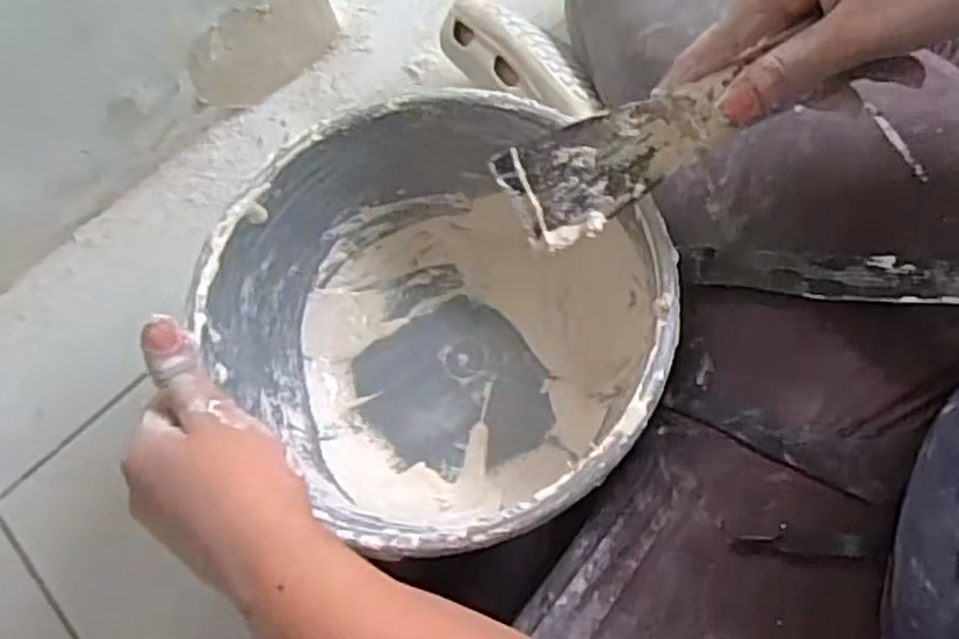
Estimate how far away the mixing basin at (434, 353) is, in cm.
44.9
